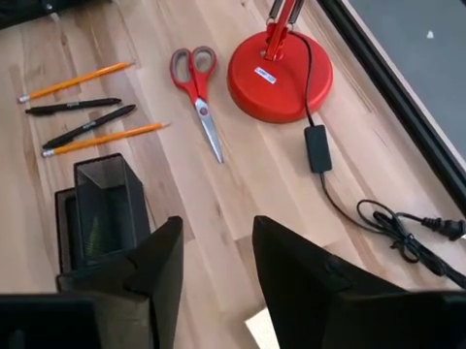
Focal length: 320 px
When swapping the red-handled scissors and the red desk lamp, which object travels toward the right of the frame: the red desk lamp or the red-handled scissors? the red-handled scissors
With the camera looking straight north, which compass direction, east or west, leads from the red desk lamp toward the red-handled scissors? west
